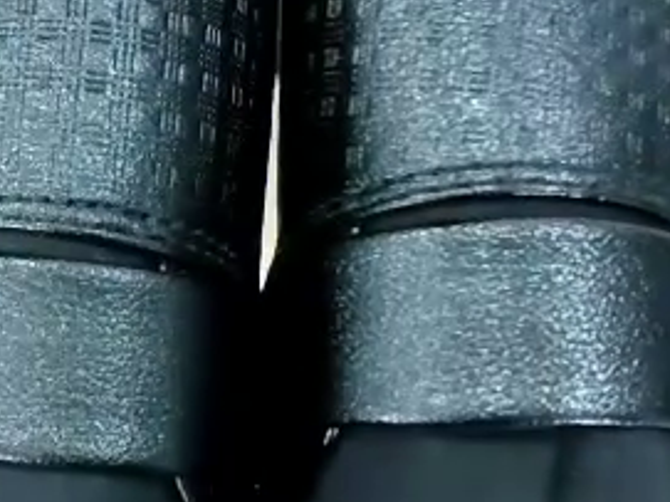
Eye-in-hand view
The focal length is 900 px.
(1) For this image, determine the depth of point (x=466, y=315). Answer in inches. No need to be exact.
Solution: 4
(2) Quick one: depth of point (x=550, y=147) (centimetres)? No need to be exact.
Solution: 10
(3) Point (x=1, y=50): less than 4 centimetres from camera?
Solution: no
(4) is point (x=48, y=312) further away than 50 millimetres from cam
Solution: yes
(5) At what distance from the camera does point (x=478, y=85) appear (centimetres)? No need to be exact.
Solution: 10
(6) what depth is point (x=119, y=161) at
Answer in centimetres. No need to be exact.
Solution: 10
